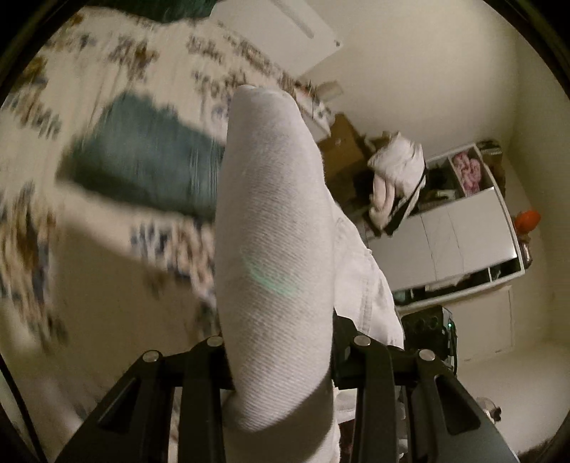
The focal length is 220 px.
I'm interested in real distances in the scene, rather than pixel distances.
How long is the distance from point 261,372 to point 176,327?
1.148ft

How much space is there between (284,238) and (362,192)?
2.182m

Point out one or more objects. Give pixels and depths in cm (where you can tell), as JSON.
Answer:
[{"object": "flower-patterned sheet", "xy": [150, 60]}, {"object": "blue-green garment", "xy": [142, 160], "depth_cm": 35.7}]

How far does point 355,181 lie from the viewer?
2.150 m

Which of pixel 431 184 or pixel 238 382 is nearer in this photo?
pixel 238 382

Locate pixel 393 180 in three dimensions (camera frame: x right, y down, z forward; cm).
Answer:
(93.8, -51.0, 171.0)

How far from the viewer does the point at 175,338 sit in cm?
32.3

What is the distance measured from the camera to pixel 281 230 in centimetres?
7.6

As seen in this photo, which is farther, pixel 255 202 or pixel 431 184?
pixel 431 184

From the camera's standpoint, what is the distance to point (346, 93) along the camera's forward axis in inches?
65.28

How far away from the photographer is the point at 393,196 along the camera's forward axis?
5.847ft

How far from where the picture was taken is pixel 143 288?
30.7cm

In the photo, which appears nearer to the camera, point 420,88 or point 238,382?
point 238,382

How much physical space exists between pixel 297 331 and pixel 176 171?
0.465 meters

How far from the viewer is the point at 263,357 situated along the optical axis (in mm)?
61

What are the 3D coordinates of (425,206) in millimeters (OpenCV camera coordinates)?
(1757, -404, 2355)

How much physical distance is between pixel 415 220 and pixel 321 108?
1.735 meters

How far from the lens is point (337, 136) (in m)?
1.839
